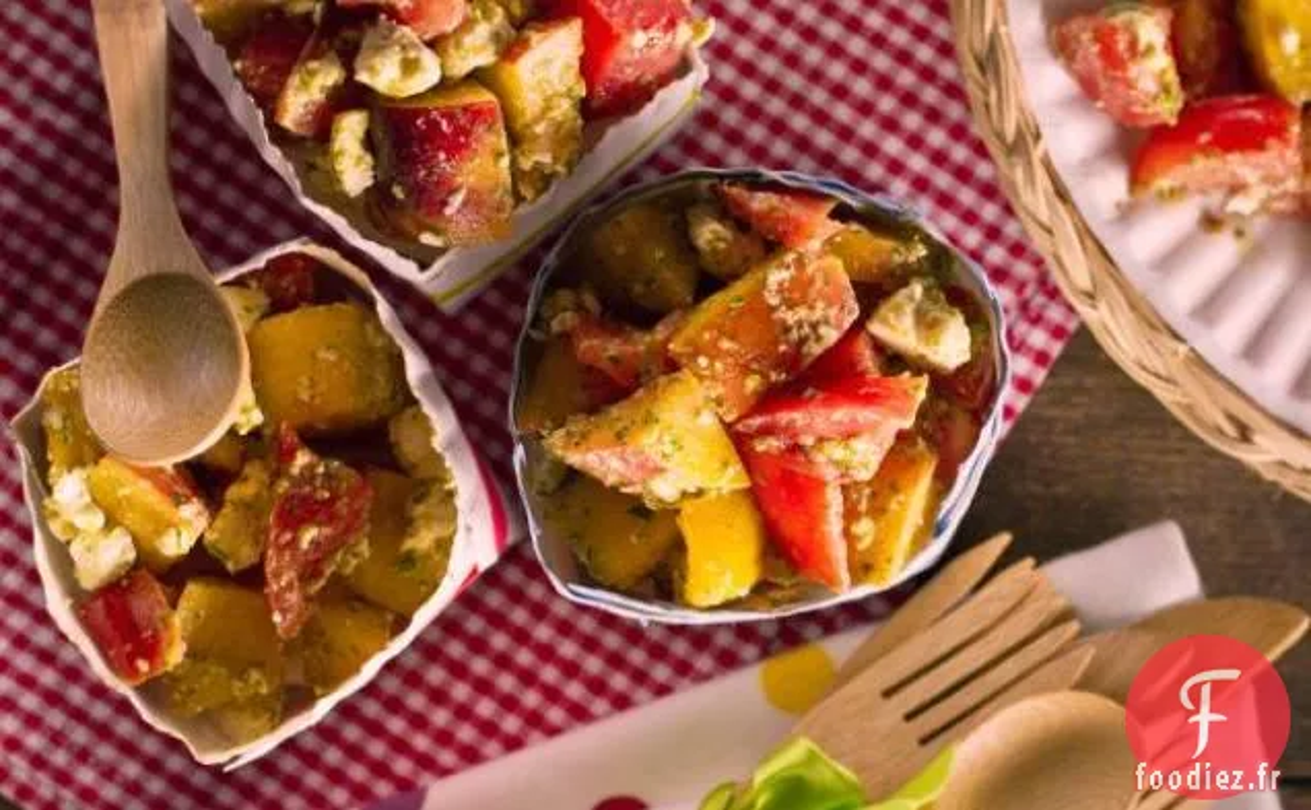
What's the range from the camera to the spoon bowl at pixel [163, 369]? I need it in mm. 561
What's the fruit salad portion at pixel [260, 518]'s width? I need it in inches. 3.6
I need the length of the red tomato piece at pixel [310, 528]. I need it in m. 0.039
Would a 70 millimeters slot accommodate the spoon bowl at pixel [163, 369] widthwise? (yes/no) Yes
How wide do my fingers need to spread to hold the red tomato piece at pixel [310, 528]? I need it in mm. 20
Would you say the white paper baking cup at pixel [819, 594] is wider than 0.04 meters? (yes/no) Yes
